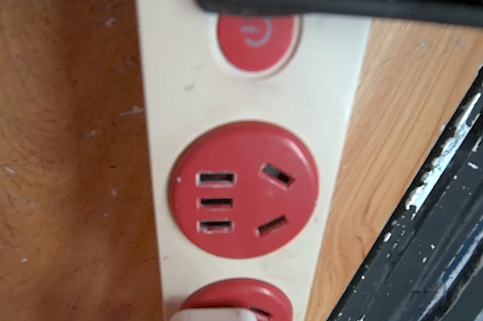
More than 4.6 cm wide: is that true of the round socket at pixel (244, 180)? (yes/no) no
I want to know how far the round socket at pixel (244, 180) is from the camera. The round socket at pixel (244, 180) sits about 7.7 cm away.
